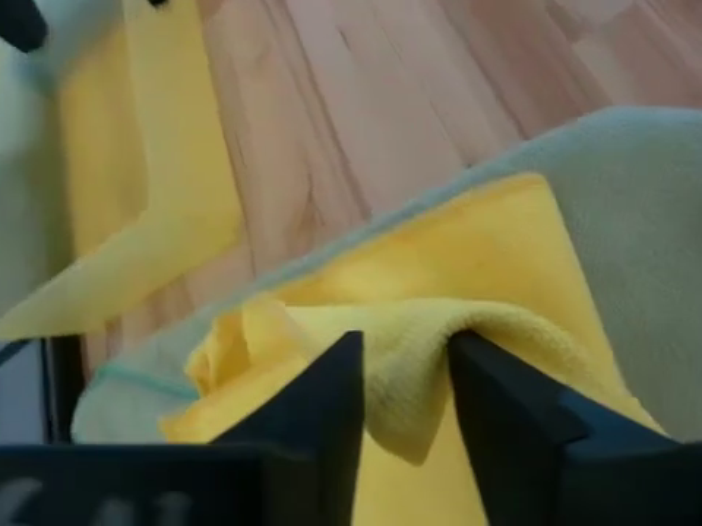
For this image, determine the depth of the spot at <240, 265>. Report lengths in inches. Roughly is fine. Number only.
11

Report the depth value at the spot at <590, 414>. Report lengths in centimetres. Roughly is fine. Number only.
6

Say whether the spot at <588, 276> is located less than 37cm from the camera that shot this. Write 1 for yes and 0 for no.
1

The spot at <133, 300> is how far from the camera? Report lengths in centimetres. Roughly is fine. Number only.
31

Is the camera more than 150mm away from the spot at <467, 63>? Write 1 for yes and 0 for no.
1

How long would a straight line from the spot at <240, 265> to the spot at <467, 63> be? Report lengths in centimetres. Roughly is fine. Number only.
16

